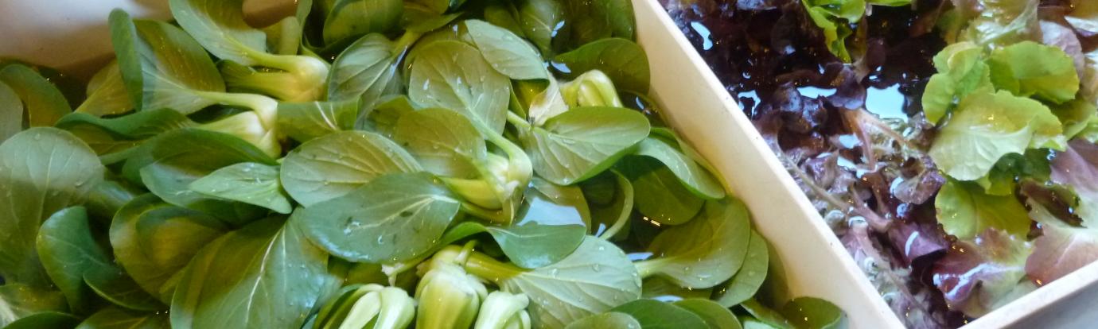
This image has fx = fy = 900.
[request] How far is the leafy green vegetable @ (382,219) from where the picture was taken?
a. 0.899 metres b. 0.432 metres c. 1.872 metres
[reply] b.
